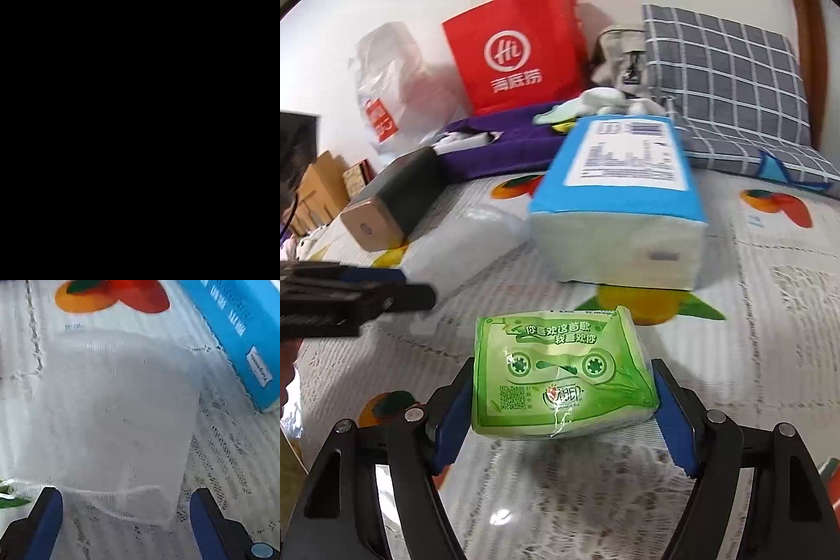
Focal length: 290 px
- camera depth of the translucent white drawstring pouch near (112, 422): 6 inches
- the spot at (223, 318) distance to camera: 7 inches
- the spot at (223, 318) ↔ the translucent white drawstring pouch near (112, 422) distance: 4 inches
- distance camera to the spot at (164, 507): 5 inches
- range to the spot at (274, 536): 5 inches
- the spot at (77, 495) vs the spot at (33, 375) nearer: the spot at (77, 495)
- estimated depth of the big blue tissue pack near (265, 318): 6 inches
